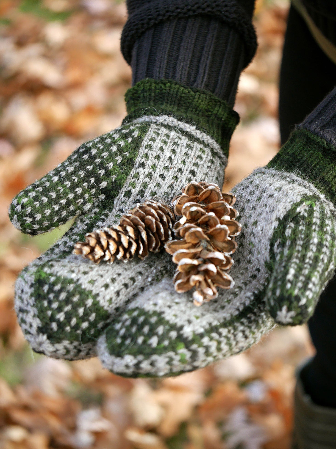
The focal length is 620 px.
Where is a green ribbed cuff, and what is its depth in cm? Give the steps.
Location: (183, 107)
Edge pixels: (127, 90), (236, 125)
Span in pixels = √((236 − 127)² + (125 − 90)²) = 114 px
Physical span ≈ 9.3 cm
Depth = focal length × physical span ÷ span in pixels = 620 × 9.3 ÷ 114 = 50.6 cm
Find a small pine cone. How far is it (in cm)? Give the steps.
Location: (130, 235)
Edge pixels: (74, 253), (173, 216)
Span in pixels = √((173 − 74)² + (253 − 216)²) = 106 px
Physical span ≈ 7.7 cm
Depth = focal length × physical span ÷ span in pixels = 620 × 7.7 ÷ 106 = 45.0 cm
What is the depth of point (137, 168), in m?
0.48
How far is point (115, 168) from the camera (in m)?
0.47
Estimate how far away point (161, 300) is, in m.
0.42
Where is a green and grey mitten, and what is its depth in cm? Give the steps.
Location: (101, 198)
Edge pixels: (27, 339), (193, 90)
Span in pixels = √((193 − 27)² + (339 − 90)²) = 299 px
Physical span ≈ 22.8 cm
Depth = focal length × physical span ÷ span in pixels = 620 × 22.8 ÷ 299 = 47.3 cm
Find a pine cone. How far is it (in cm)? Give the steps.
Location: (204, 240)
Edge pixels: (199, 305), (206, 183)
Span in pixels = √((206 − 199)² + (305 − 183)²) = 122 px
Physical span ≈ 8.6 cm
Depth = focal length × physical span ÷ span in pixels = 620 × 8.6 ÷ 122 = 43.7 cm
